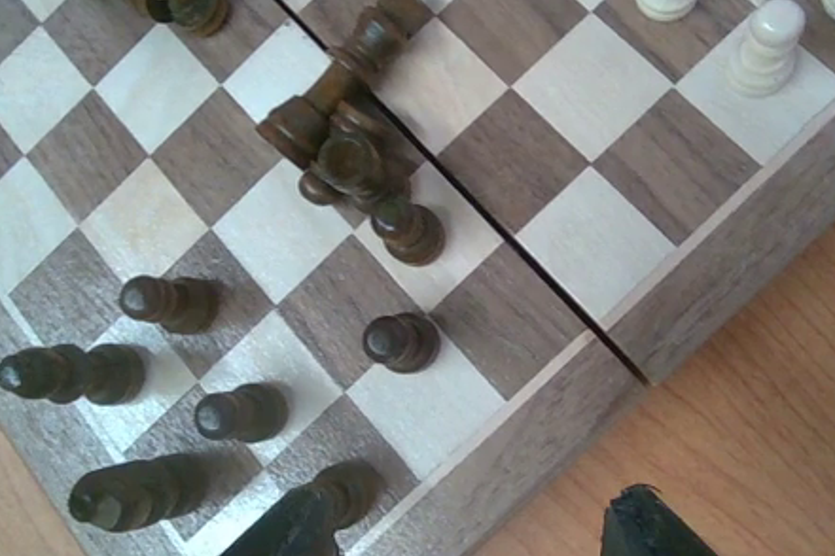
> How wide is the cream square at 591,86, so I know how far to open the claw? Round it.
0.03 m
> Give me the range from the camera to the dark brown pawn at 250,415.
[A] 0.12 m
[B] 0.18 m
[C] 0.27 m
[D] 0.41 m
[B] 0.18 m
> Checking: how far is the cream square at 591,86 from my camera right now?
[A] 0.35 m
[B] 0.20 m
[B] 0.20 m
